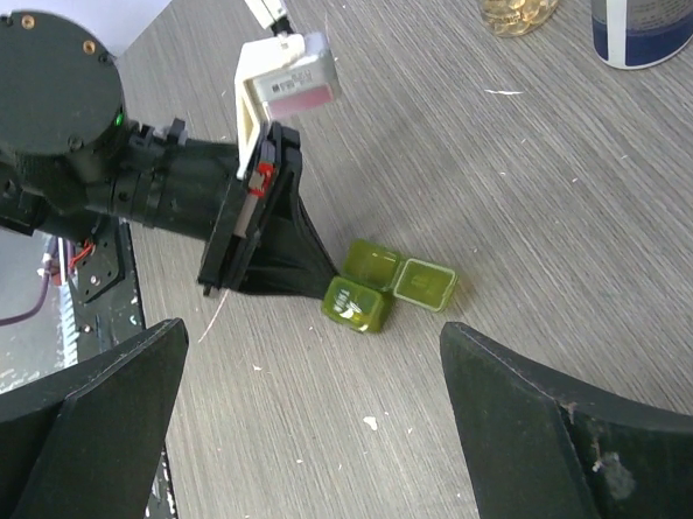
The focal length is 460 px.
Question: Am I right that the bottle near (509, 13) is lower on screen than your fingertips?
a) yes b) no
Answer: b

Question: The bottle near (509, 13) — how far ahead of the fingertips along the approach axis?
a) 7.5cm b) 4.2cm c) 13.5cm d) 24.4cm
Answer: d

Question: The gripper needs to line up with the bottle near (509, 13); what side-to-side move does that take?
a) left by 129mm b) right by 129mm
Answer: b

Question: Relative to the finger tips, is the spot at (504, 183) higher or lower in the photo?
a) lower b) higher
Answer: b

